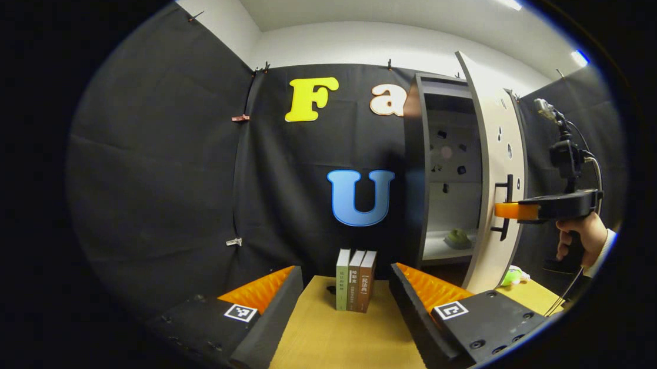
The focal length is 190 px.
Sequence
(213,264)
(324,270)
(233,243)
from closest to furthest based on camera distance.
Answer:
(213,264)
(233,243)
(324,270)

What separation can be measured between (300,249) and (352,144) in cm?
67.9

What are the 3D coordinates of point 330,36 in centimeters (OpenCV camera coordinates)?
(-1.4, -123.3, 97.6)

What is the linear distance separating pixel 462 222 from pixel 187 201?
1.16 m

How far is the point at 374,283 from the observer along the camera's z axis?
811 millimetres

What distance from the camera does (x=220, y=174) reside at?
2.500 ft

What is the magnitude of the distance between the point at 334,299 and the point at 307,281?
28.3 cm

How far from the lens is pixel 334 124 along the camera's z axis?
3.022 ft

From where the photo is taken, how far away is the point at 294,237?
928 mm

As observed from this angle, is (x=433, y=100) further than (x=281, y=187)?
No

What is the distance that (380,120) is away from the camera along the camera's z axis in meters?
0.91

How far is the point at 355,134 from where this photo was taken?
92.4cm

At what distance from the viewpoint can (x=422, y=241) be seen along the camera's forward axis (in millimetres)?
469

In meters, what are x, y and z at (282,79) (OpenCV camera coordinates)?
(-0.283, -0.692, 0.922)

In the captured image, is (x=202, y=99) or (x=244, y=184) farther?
(x=244, y=184)

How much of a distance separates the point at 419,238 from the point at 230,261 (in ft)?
2.79

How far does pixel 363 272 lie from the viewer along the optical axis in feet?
1.84

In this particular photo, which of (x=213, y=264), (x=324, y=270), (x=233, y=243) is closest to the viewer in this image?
(x=213, y=264)

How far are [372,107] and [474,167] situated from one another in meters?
0.64

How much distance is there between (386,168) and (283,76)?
0.85m

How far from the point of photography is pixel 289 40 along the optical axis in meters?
1.01

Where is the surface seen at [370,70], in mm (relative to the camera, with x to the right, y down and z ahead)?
(240, -785, 928)

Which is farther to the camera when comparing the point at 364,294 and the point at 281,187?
the point at 281,187
